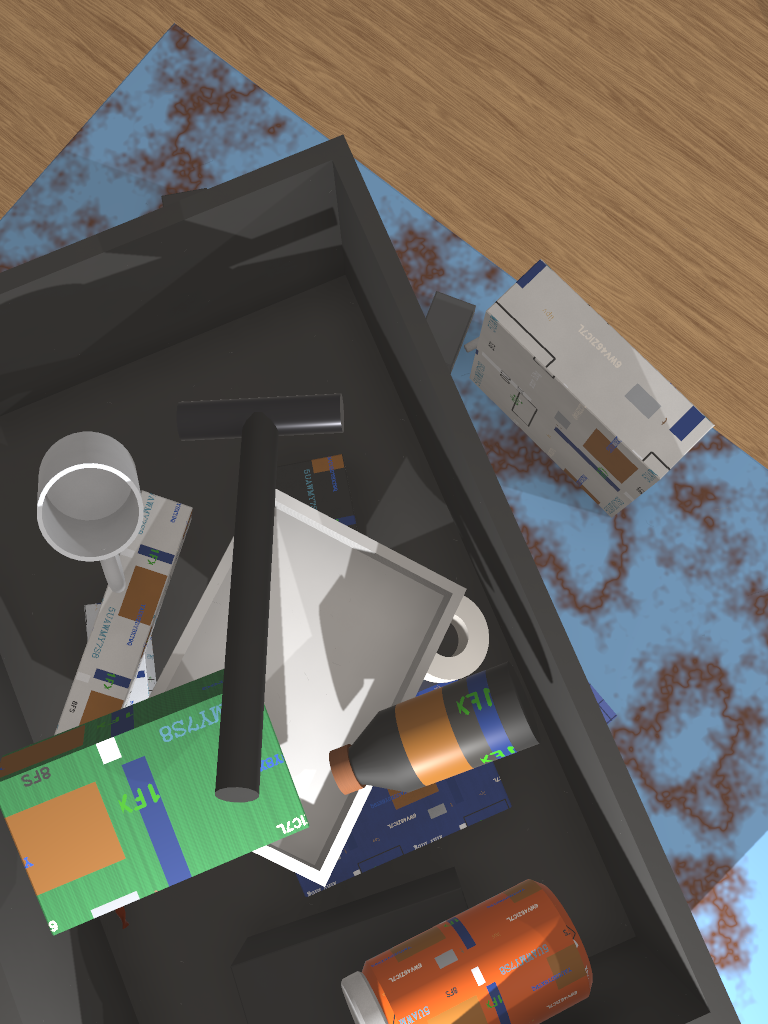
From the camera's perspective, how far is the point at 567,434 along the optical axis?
0.878 meters

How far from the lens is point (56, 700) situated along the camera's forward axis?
941 millimetres

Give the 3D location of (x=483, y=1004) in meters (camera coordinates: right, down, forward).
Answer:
(0.061, 0.303, 0.735)

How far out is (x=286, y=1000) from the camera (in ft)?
2.663

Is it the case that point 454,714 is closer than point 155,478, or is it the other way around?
point 454,714

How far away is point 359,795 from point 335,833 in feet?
0.099

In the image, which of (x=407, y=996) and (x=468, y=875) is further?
(x=468, y=875)

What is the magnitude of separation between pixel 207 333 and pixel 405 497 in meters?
0.213

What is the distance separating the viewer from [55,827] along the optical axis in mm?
694

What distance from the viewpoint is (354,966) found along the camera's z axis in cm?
81.5

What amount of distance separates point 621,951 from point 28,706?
1.614ft

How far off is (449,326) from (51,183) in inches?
14.18

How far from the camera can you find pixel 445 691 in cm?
75.8

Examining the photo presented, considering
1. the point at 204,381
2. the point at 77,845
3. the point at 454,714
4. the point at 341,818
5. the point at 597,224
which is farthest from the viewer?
the point at 597,224

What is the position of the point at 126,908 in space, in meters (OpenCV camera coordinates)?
(-0.198, 0.305, 0.917)

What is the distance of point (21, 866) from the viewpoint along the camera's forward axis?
800mm

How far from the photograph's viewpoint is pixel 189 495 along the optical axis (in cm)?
96.4

